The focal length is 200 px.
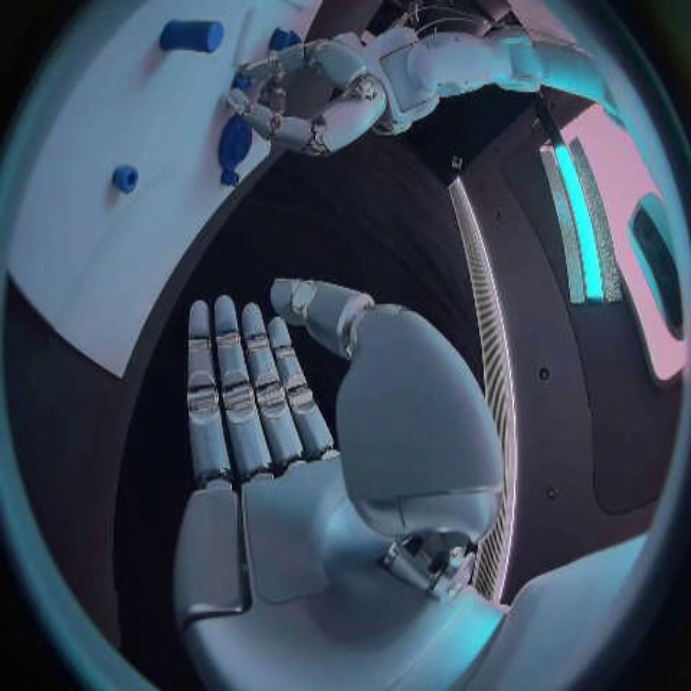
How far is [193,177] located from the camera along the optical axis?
0.451 ft

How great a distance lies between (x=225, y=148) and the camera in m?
0.153

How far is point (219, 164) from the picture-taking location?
170 mm

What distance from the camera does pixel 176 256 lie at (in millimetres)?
171

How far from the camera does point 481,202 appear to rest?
1.723 meters
